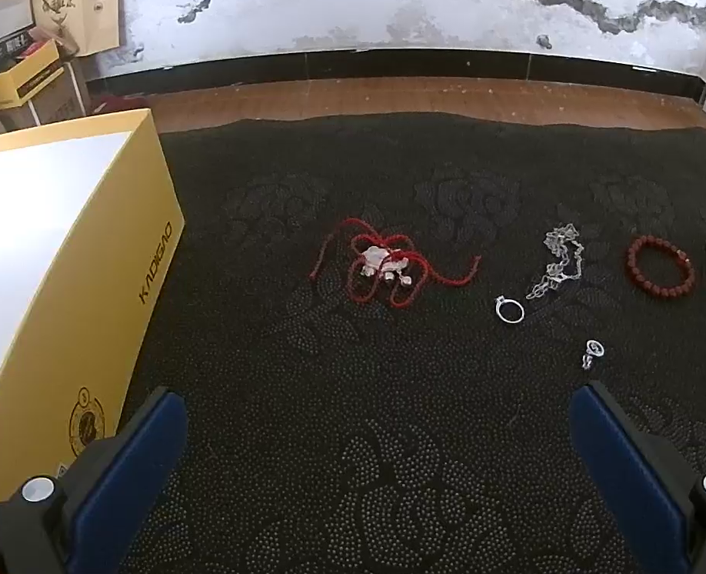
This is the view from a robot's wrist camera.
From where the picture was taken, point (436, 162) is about 424 mm away.
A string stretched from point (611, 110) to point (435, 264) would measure 1492 mm.
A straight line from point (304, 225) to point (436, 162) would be 144 mm long.
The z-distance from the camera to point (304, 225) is 373 mm.
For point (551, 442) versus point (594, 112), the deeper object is point (594, 112).
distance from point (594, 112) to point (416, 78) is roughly 642 mm
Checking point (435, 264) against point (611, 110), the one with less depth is point (435, 264).
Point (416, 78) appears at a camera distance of 1547 mm.
